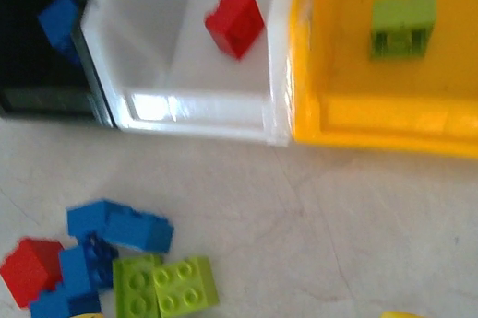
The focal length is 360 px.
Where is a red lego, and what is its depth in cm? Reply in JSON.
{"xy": [234, 19], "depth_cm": 22.9}
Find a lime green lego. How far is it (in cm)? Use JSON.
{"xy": [403, 24], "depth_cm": 19.2}
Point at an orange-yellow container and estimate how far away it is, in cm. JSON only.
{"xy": [407, 121], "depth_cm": 18.2}
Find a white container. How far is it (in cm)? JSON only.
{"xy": [185, 102], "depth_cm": 22.2}
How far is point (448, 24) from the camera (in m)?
0.215
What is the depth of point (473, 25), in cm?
21.0
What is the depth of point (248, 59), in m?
0.258
